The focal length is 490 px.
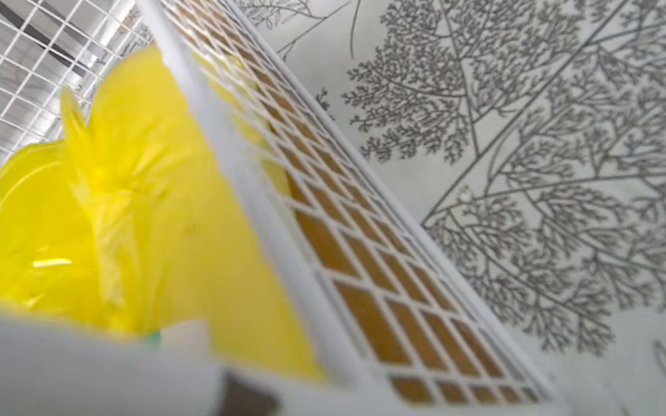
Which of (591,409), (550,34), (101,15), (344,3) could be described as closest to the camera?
(591,409)

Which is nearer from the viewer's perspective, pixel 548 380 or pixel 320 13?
pixel 548 380

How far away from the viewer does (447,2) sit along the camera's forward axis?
14.7 cm

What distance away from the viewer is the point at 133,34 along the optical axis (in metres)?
0.25

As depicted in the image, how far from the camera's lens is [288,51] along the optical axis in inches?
6.92

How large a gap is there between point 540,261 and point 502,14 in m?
0.06

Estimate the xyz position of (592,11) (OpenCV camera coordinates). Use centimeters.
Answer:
(6.2, -4.5, 12.5)

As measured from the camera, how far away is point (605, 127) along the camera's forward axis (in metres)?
0.12

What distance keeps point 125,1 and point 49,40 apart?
54 mm

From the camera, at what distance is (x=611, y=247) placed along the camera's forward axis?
11.2 centimetres

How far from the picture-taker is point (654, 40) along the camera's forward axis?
0.12 metres

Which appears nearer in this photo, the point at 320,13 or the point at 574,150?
the point at 574,150

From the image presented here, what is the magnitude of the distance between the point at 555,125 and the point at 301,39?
0.09m

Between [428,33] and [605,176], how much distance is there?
0.06 m

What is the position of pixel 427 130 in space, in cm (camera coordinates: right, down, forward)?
(2.5, -2.1, 13.9)

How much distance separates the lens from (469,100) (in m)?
0.14

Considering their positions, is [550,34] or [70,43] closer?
[550,34]

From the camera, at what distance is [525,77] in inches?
5.10

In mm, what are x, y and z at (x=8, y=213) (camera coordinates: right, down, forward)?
(-102, 2, 140)

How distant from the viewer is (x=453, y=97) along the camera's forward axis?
0.452 ft

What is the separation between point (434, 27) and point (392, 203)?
52 mm

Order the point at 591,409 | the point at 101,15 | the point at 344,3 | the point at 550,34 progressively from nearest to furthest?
the point at 591,409, the point at 550,34, the point at 344,3, the point at 101,15

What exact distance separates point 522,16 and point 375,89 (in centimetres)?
4.3
